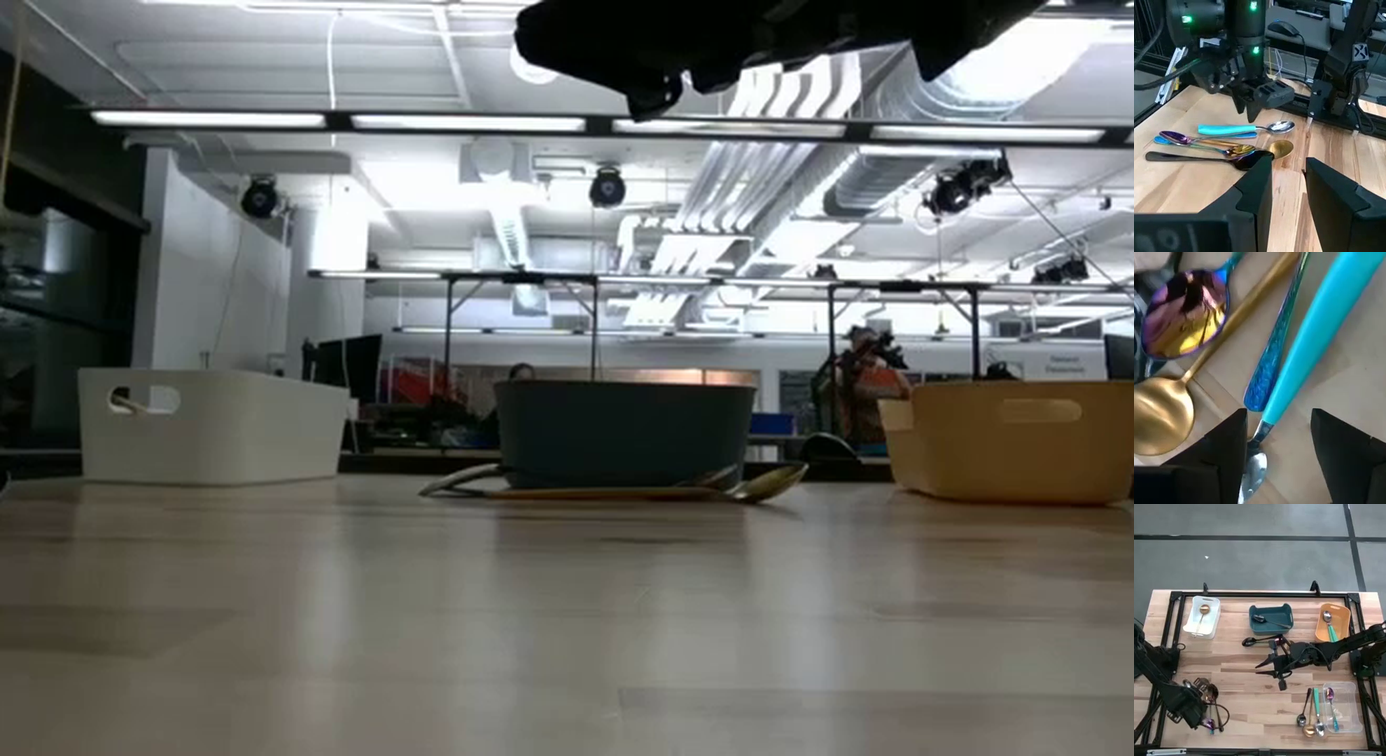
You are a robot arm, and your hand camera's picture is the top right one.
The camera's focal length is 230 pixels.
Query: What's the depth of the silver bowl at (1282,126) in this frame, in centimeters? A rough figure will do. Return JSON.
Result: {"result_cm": 48}
